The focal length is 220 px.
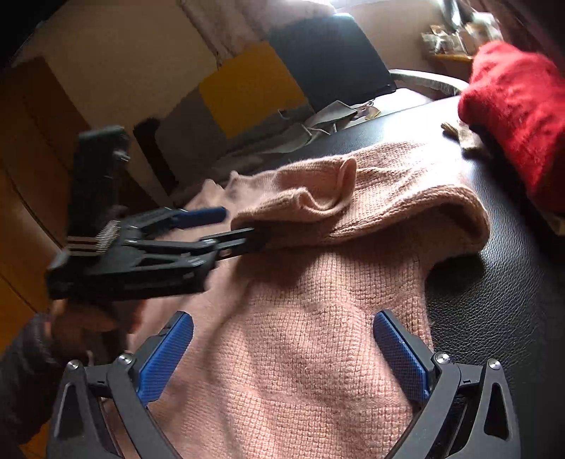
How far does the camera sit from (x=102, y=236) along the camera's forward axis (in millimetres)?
101

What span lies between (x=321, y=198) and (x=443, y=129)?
21.2 cm

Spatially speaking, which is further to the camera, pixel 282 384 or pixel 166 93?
pixel 166 93

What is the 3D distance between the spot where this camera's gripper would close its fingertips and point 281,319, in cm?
1.3

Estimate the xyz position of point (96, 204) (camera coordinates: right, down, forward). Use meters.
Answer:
(-0.107, -0.025, 0.092)

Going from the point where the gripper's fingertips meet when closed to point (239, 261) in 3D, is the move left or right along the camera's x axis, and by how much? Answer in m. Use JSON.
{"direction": "left", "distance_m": 0.040}

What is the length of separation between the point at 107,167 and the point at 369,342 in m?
0.173

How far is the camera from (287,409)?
0.097 m

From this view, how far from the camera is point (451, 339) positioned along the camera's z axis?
0.295ft

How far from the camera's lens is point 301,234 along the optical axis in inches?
6.58

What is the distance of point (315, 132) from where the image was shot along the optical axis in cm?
57.0

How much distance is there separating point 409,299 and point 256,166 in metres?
0.649

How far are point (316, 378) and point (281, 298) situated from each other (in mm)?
64

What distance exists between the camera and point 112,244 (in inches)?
4.26

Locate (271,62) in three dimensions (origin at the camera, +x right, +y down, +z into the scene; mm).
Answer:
(-38, -724, 630)

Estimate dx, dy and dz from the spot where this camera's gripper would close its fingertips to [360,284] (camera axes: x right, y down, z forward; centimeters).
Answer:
(4.9, -1.3, 0.1)

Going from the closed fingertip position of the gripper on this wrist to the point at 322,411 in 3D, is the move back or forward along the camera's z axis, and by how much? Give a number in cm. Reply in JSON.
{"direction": "back", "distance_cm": 4.2}

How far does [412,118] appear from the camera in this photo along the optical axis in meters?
0.253

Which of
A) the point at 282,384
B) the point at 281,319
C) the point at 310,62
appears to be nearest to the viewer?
the point at 282,384

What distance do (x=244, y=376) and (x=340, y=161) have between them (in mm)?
176

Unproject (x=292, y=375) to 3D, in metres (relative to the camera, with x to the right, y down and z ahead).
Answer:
(0.007, 0.072, 0.109)

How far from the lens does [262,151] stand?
2.300 feet

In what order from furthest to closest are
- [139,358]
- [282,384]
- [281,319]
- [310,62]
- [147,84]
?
1. [147,84]
2. [310,62]
3. [281,319]
4. [282,384]
5. [139,358]

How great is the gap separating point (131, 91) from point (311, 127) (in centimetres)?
112.8

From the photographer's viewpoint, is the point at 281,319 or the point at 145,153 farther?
the point at 145,153

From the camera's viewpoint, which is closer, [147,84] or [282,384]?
[282,384]

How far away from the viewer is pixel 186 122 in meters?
0.841
